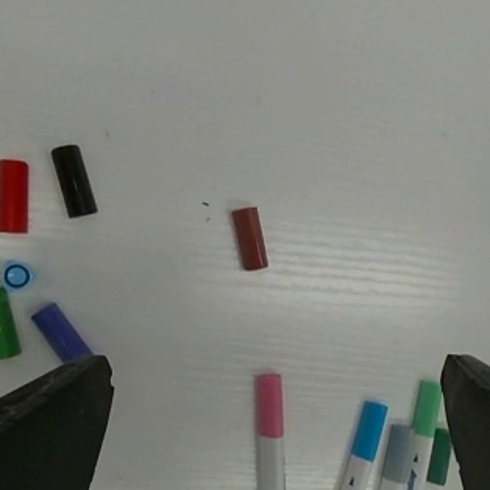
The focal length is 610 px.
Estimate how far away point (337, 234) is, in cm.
31.9
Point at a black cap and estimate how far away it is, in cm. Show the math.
Pixel: (78, 195)
Opposite edges: (64, 145), (83, 214)
Span in the image = √((83 - 64)² + (214 - 145)²) = 72 px
True span ≈ 3.0 cm
Distance from the camera = focal length × true span / span in the image = 610 × 3.0 / 72 = 25.4 cm
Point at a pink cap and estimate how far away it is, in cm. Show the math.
Pixel: (269, 383)
Opposite edges: (267, 373), (270, 436)
Span in the image = √((270 - 267)² + (436 - 373)²) = 63 px
True span ≈ 3.1 cm
Distance from the camera = focal length × true span / span in the image = 610 × 3.1 / 63 = 30.0 cm
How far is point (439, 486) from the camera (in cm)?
34.8
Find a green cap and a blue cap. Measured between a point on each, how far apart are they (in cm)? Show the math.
Green cap: pixel (428, 398), depth ≈ 34.1 cm
Blue cap: pixel (373, 414), depth ≈ 32.8 cm
Offset across the image ≈ 3.3 cm
Depth offset = 34.1 - 32.8 = 1.3 cm
Total distance = √(offset across the image² + depth offset²) = √(3.3² + 1.3²) = 3.5 cm
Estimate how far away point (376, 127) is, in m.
0.325
